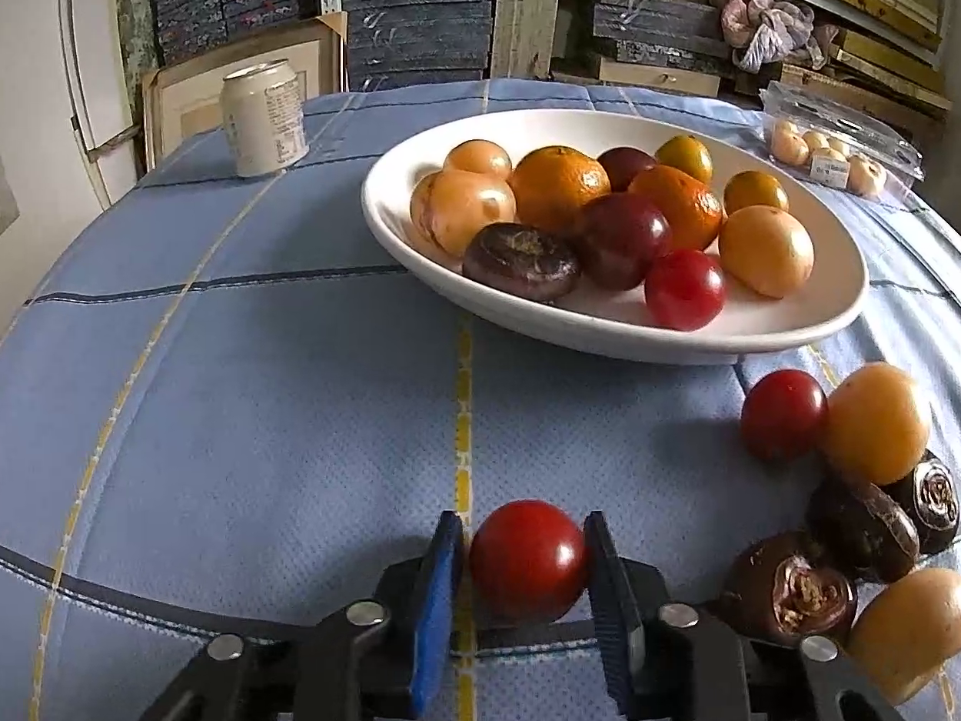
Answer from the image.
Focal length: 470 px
distance camera the red tomato at x=530, y=559
(Unit: cm) 10.0cm.
Measure how far the red tomato at x=530, y=559 and the white can at x=262, y=115 are from each other. (Unit: cm) 35.1cm.
Which is closer: the orange-yellow fruit at x=876, y=422, the white can at x=262, y=115? The orange-yellow fruit.
Teleop here, how wide is the red tomato at x=530, y=559 so I can set the jaws? (Unit: cm) 2.7cm.
